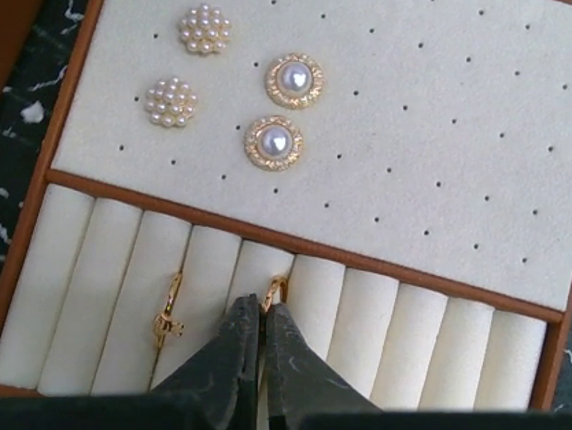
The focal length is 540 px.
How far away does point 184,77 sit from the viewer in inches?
6.03

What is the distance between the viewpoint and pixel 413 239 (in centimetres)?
15.3

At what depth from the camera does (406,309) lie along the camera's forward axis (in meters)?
0.154

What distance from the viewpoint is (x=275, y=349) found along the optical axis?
4.04 inches

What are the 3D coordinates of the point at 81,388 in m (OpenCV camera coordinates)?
(-0.058, 0.049, 0.147)

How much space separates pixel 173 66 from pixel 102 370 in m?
0.088

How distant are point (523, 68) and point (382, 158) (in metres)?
0.050

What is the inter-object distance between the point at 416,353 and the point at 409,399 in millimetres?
13

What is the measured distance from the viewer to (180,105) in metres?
0.151

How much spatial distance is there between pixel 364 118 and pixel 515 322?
2.89 inches

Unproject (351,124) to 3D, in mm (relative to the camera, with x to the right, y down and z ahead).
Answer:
(19, -26, 155)

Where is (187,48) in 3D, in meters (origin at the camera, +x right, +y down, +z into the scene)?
(-0.028, -0.047, 0.154)

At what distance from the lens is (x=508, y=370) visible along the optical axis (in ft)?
0.503

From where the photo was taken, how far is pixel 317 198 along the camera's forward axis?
0.152 meters

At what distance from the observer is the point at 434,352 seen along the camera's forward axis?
0.506ft

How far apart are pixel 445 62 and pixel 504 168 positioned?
0.035 meters

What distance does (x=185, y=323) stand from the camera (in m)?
0.150

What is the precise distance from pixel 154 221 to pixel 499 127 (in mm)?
103
